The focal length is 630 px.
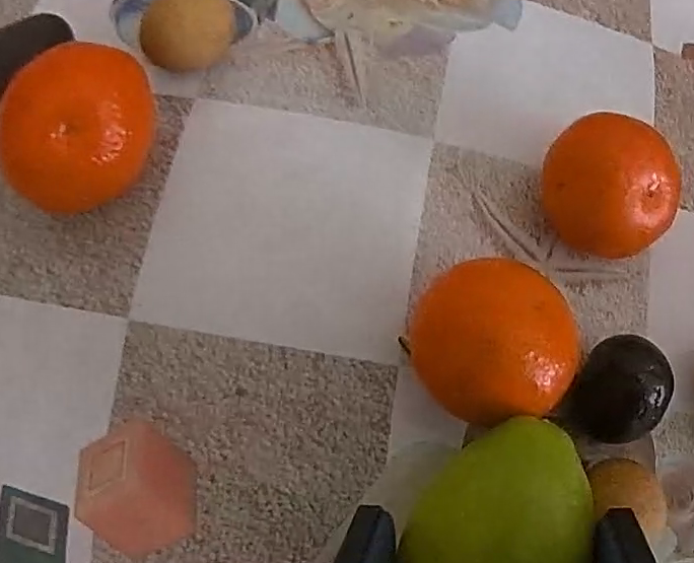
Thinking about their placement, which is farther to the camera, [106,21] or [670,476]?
[106,21]

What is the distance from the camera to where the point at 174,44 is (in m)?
0.149

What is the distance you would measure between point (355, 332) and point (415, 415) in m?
0.024

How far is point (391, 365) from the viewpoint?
14.6cm

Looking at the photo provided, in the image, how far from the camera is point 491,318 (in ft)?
0.391

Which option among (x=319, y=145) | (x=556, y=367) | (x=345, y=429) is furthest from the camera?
(x=319, y=145)

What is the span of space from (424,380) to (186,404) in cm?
5.6

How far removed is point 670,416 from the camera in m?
0.148

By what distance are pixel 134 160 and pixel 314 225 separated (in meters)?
0.047

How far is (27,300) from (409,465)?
0.340 feet

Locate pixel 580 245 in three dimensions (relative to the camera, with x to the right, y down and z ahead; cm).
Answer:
(5.8, -1.0, 14.8)

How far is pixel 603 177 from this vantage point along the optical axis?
134mm

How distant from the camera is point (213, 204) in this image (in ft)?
0.506

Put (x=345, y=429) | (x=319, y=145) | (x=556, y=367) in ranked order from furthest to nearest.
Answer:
1. (x=319, y=145)
2. (x=345, y=429)
3. (x=556, y=367)

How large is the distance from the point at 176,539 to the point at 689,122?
0.624 ft

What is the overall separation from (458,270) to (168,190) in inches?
3.04

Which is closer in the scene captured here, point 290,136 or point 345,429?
point 345,429

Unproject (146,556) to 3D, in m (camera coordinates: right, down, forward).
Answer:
(-0.049, 0.060, 0.128)

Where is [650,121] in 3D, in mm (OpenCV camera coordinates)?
(91, -52, 173)

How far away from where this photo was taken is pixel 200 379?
0.465 feet

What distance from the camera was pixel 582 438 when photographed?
0.144 meters

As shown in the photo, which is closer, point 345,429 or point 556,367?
point 556,367

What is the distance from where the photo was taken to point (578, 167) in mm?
137
